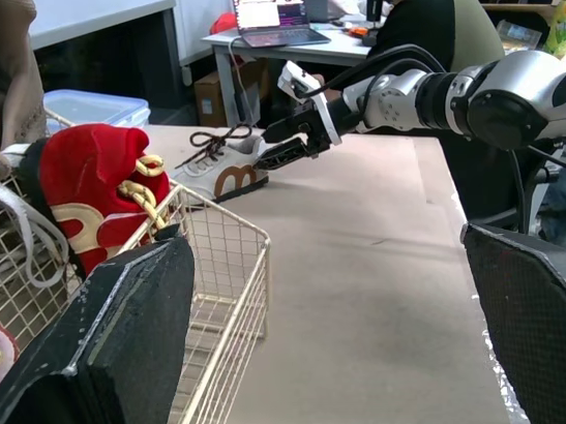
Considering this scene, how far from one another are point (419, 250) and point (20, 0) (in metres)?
0.400

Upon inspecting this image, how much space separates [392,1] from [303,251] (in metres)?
0.734

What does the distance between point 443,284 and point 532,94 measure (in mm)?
189

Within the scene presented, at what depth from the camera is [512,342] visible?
7.9 centimetres

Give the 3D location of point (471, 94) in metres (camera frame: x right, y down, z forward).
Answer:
(0.169, -0.105, 0.362)

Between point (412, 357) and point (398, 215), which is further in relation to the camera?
point (398, 215)

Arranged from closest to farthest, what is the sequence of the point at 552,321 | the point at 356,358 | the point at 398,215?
the point at 552,321
the point at 356,358
the point at 398,215

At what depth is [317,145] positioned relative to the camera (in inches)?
19.66

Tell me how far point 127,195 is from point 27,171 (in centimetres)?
5.7

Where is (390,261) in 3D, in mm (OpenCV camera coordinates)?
(115, 52, 432)

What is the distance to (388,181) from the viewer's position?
568mm

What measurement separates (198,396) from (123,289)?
138 millimetres

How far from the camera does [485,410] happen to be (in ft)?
0.953

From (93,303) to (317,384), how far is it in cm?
28.0

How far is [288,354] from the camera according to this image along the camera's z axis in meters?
0.335

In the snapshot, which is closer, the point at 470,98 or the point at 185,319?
the point at 185,319

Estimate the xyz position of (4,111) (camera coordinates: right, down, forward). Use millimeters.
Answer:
(-165, -60, 240)

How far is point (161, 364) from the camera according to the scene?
7.5cm

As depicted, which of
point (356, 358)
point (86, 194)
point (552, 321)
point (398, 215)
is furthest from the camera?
point (398, 215)

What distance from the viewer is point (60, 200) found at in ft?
0.774

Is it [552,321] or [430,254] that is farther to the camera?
[430,254]

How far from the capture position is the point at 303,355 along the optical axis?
0.334 metres

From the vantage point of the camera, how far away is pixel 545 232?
4.947ft
